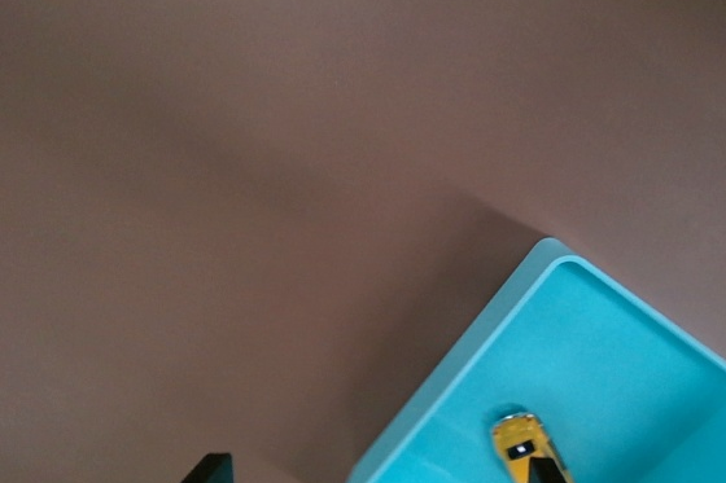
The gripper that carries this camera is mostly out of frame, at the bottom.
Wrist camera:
**Question:** Is the fingertip distance to the yellow beetle car shorter than 40 cm? (yes/no)
**Answer:** Yes

